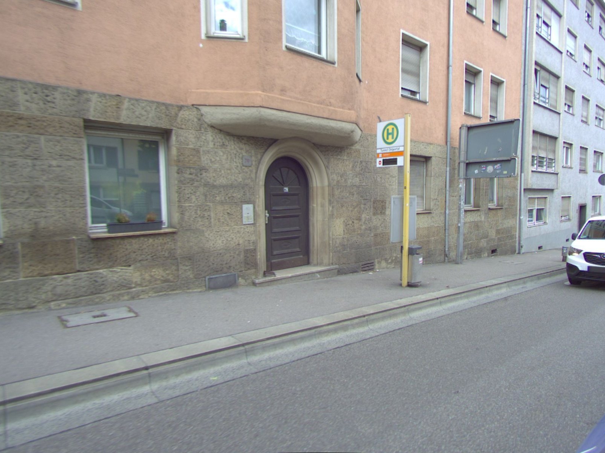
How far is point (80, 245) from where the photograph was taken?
525 cm

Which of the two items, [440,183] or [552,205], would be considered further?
[552,205]

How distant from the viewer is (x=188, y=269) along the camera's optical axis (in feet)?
20.3

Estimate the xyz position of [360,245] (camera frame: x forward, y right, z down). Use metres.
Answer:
(8.80, 1.37, 0.43)

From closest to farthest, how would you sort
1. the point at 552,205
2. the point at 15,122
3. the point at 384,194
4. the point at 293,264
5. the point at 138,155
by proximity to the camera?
the point at 15,122, the point at 138,155, the point at 293,264, the point at 384,194, the point at 552,205

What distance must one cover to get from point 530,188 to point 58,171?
16.5 m

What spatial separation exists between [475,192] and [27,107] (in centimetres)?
1227

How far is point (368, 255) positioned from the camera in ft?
29.3

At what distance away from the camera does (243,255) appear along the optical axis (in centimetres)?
682

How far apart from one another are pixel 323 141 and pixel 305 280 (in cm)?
279

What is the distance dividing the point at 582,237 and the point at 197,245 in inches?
374

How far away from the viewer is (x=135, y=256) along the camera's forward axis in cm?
569

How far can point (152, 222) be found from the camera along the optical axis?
5.83m

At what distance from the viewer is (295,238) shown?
803 centimetres

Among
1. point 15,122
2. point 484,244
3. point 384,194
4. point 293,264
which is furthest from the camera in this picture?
point 484,244

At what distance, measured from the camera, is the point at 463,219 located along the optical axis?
11.0 m

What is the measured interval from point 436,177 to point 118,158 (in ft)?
27.1

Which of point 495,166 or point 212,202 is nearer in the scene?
point 212,202

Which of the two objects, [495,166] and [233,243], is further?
[495,166]

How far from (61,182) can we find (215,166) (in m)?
2.18

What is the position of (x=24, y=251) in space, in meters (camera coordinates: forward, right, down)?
(4.88, -3.47, 0.31)

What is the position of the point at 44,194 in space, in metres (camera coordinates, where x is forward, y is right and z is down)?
(4.97, -3.30, -0.39)

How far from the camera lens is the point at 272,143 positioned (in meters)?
7.01
